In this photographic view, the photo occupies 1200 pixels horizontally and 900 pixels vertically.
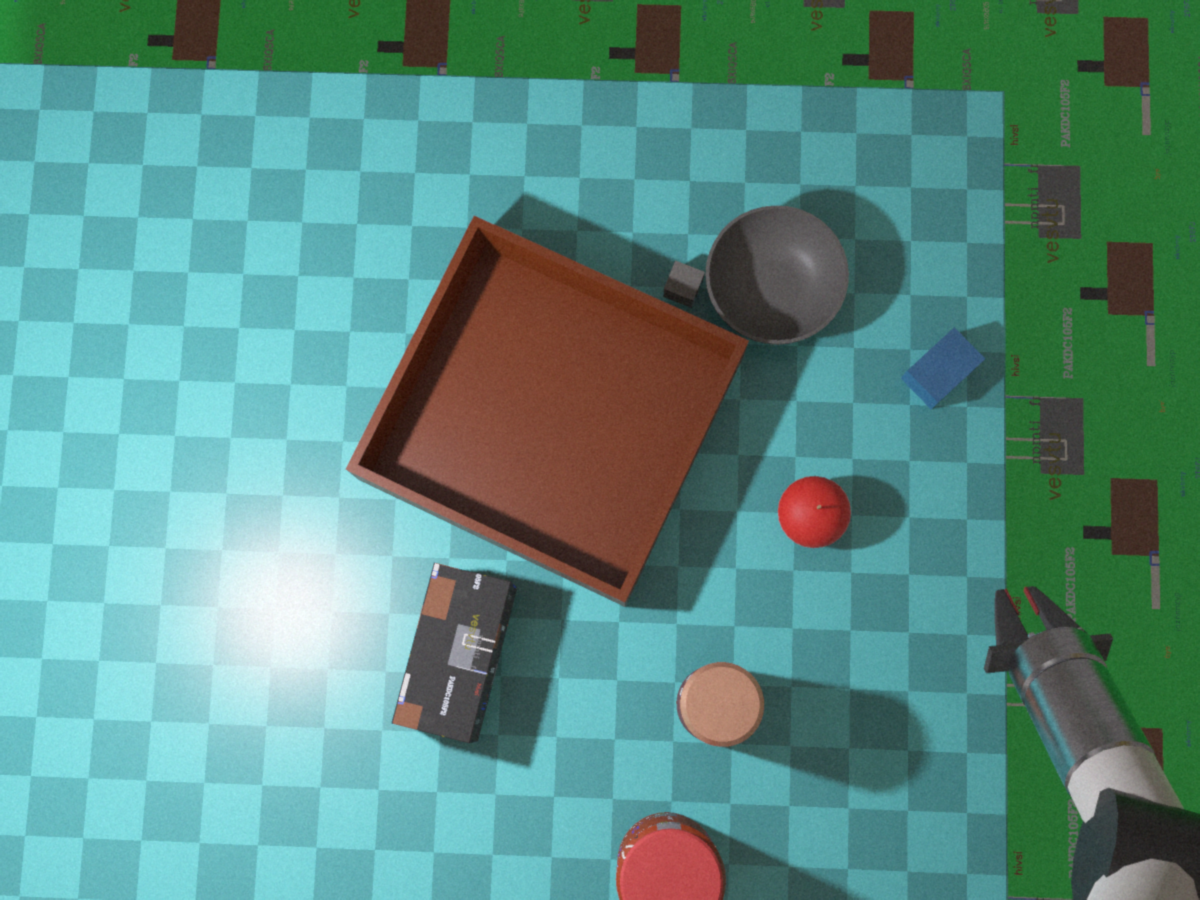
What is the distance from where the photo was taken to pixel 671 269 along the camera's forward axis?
140.3 cm

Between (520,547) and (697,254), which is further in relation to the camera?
(697,254)

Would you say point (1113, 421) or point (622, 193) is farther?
point (1113, 421)

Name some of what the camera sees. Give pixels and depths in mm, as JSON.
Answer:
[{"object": "bowl", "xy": [777, 274], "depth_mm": 1396}, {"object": "box", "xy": [455, 653], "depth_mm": 1277}]

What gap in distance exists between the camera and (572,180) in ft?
4.652

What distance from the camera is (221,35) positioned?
245.5 centimetres

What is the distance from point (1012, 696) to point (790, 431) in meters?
1.058

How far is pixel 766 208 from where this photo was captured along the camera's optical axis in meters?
1.362

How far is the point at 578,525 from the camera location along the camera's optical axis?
1.364 metres

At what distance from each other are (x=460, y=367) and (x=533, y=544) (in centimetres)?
17.3

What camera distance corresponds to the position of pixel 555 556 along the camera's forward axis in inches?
53.53

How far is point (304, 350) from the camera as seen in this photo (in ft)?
4.583

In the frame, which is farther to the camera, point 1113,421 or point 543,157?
point 1113,421

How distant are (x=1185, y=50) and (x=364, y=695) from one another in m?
1.762

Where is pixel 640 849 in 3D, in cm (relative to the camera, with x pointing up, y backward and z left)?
(-30.3, -117.6, -3.1)

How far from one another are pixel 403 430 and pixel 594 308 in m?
0.203

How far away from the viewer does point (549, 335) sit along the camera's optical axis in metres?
1.392

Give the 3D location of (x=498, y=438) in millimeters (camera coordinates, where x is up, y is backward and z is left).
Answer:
(10, -1378, 90)
